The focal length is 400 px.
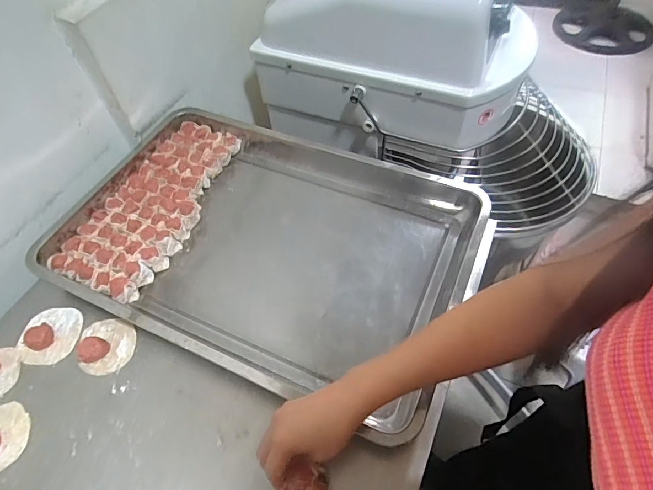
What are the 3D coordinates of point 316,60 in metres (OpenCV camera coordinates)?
(-0.018, -0.347, 0.758)

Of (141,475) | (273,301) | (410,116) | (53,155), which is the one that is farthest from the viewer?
(410,116)

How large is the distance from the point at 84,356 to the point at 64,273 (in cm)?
13.3

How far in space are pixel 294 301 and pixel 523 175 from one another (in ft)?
1.76

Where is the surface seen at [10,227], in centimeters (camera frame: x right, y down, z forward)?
(-47.3, -2.6, 60.3)

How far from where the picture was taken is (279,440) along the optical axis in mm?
383

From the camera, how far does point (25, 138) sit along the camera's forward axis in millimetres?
608

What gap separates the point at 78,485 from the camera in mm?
448

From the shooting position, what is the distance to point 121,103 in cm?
66.9

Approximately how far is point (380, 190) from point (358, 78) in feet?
0.77

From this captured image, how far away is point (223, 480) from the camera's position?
0.45 metres

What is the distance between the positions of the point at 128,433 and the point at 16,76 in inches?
20.58

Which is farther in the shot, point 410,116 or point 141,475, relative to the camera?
point 410,116

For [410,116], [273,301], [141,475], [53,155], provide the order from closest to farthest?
[141,475]
[273,301]
[53,155]
[410,116]

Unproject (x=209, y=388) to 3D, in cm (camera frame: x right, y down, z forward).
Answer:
(-14.5, 17.8, 50.0)

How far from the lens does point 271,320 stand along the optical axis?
1.804ft

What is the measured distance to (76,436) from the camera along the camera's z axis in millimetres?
479

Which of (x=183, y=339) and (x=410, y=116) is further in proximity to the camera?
(x=410, y=116)

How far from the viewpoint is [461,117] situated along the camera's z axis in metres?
0.72

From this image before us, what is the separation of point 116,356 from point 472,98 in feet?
2.22

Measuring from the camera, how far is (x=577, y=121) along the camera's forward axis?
1696 mm

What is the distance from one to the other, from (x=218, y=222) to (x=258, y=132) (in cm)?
18.5

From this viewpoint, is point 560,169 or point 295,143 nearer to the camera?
point 295,143
